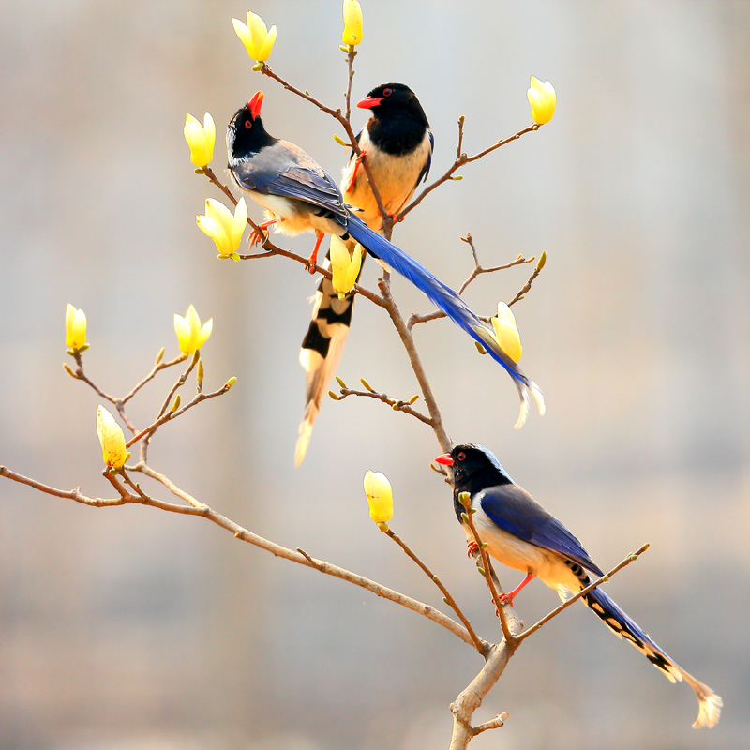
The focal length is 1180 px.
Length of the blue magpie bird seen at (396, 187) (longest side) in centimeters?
59
